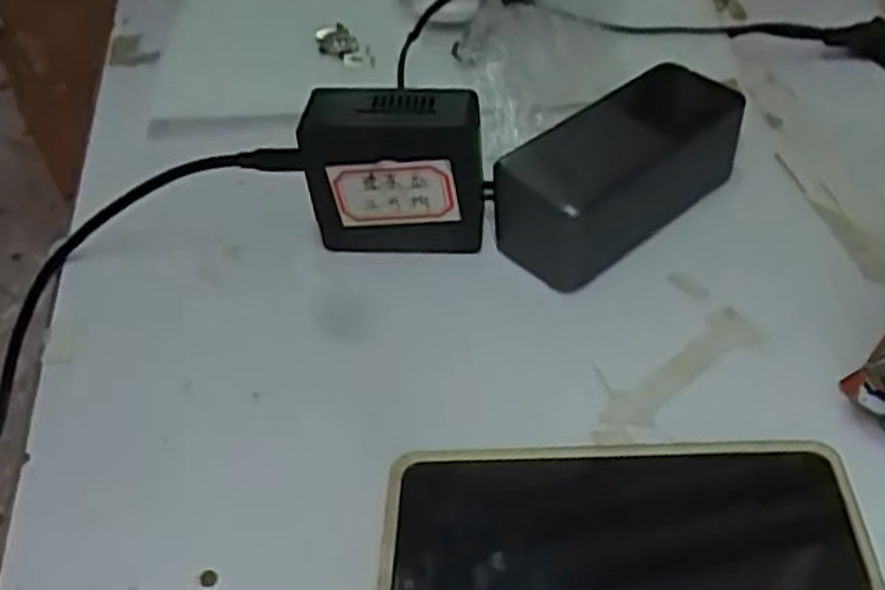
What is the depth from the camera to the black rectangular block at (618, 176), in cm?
41.1
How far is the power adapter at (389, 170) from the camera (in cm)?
39.4
